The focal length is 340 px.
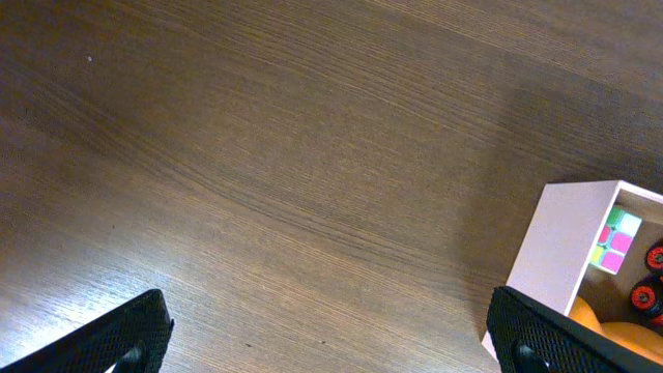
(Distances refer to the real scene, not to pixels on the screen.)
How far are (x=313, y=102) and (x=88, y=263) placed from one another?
32.5 centimetres

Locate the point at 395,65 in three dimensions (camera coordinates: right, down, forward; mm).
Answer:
(70, -137, 377)

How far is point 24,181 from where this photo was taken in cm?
40.0

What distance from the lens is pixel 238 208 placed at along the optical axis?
1.255ft

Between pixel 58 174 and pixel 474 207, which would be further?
pixel 58 174

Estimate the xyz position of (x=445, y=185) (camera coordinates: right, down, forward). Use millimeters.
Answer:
(124, -2, 369)

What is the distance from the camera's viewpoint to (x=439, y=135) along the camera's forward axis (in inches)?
14.60

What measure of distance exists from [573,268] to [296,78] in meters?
0.327

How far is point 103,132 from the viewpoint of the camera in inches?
15.58

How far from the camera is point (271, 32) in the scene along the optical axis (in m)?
0.387

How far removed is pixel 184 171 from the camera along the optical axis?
1.273 feet

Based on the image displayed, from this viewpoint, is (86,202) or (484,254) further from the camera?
(86,202)

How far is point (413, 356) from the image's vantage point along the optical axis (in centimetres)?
36.5

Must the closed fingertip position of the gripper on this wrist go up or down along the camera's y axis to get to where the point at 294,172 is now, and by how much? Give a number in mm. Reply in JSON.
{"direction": "up", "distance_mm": 51}

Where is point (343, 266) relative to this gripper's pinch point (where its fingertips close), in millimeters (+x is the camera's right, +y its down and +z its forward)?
(13, 54, 278)

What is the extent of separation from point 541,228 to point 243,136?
0.335 meters

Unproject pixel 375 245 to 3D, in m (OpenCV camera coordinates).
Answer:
(0.047, 0.063, 0.372)

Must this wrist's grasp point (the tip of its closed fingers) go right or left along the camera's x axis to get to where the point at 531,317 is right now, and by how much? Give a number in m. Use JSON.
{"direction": "right", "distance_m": 0.047}

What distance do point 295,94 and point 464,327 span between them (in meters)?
0.318

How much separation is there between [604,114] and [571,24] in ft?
0.346

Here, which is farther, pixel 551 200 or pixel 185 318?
pixel 185 318

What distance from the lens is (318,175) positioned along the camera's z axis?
1.240 feet

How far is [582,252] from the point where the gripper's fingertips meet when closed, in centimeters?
27.7

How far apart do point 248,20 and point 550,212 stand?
15.45 inches

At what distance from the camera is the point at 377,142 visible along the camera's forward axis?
37.5 cm
